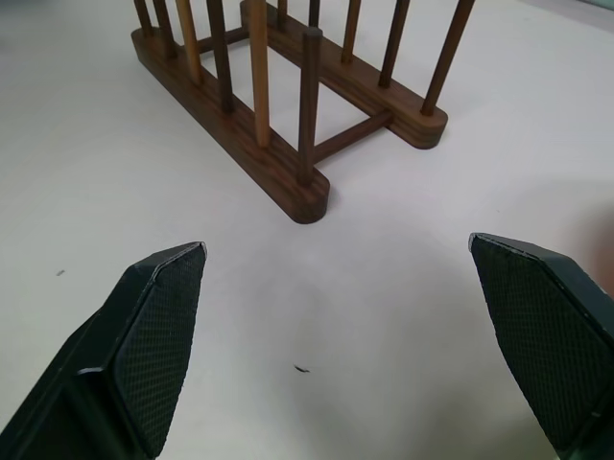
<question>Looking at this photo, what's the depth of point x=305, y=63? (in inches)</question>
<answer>5.9 in</answer>
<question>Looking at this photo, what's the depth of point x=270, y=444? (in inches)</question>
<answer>5.5 in</answer>
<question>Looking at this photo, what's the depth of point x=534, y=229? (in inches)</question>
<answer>7.9 in</answer>
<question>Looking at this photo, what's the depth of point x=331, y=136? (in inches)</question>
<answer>9.7 in</answer>
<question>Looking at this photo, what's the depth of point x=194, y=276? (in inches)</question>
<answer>3.7 in</answer>
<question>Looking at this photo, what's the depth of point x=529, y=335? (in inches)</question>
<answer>3.0 in</answer>
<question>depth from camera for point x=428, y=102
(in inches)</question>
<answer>9.2 in</answer>
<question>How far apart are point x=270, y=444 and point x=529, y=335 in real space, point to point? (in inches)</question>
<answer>4.1 in</answer>
